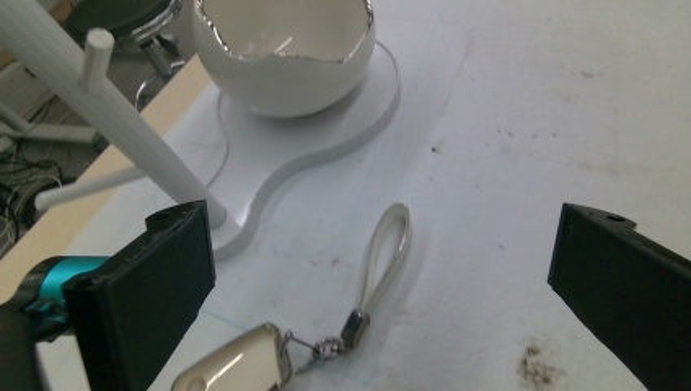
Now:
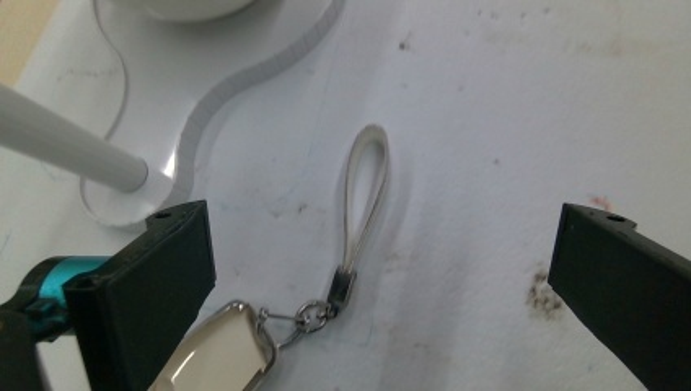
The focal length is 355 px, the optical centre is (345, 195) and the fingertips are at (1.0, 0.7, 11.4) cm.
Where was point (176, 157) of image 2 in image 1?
[249, 209]
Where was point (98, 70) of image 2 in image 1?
[209, 144]
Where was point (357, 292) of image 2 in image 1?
[368, 336]
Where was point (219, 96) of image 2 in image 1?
[288, 170]
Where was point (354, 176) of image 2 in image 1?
[380, 242]
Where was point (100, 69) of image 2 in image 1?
[210, 143]
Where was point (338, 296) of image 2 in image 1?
[349, 332]
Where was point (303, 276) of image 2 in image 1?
[326, 316]
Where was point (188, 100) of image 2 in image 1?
[266, 170]
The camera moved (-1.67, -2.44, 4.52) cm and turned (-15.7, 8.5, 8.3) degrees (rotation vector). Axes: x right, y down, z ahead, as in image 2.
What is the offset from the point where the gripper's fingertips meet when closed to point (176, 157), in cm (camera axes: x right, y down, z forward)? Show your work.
In image 1: (249, 209)
Lens distortion: small
Corrected for the turn = (249, 209) rotated by (15.7, -8.5, -8.3) degrees = (183, 128)
Shift in y = 128 - 157 = -29 px
Pixels from centre = 128 - 195 = -67 px
Depth = (focal length * move down - pixels from centre * move ahead) / shift = (355 * (-2.44) - (-67) * 4.52) / (-29) = (-866.2 - (-302.84)) / (-29) = -563.36 / (-29) = 19.4 cm
Right of the camera = (x - centre x) * depth / focal length = (176 - 345) * 19.4 / 355 = -9.2 cm
Down from the camera = (y - centre y) * depth / focal length = (157 - 195) * 19.4 / 355 = -2.1 cm
From the fingertips = (right, down, depth) - fingertips = (-9.2, -2.1, 19.4) - (1.0, 0.7, 11.4) = (-10.2, -2.8, 8.0) cm
Would the fingertips close on that exact spot? no
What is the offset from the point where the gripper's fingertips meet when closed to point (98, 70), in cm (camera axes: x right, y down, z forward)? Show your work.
In image 1: (209, 144)
Lens distortion: small, but the shift is too small to rely on once the turn is undone
Estimated depth ~ 21.8 cm
Right of the camera ~ -15.4 cm
Down from the camera ~ -7.8 cm
From the fingertips = (right, down, depth) - fingertips = (-15.4, -7.8, 21.8) - (1.0, 0.7, 11.4) = (-16.4, -8.5, 10.4) cm
Would the fingertips close on that exact spot? no
